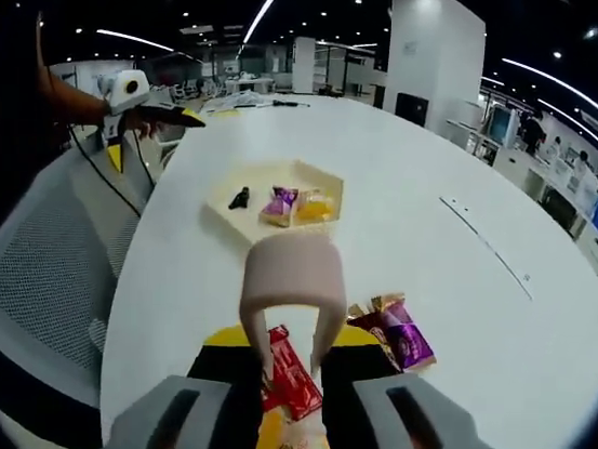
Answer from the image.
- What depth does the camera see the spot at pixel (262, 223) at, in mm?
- 317 millimeters
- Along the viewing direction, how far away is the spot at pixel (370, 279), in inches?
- 10.0 inches
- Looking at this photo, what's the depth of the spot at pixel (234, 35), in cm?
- 485.6 centimeters
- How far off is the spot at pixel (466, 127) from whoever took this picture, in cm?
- 189.4 centimeters
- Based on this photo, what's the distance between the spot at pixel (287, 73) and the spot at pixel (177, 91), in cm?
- 339.4 centimeters
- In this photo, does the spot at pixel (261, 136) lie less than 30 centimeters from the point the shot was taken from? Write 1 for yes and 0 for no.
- 0
